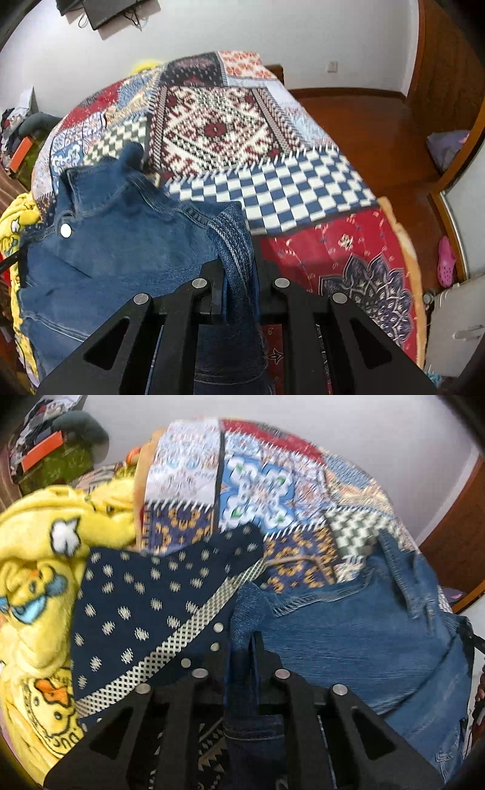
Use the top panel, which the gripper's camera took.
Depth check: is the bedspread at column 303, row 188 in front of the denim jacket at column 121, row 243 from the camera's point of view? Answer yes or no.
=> No.
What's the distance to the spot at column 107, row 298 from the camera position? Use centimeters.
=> ~12.3 centimeters.
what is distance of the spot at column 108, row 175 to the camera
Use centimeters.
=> ~18.4 centimeters.
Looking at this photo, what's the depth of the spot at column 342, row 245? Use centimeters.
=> ~13.5 centimeters.
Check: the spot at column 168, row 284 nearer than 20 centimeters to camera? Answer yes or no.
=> Yes.
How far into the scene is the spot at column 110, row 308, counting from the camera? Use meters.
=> ~0.118 meters.
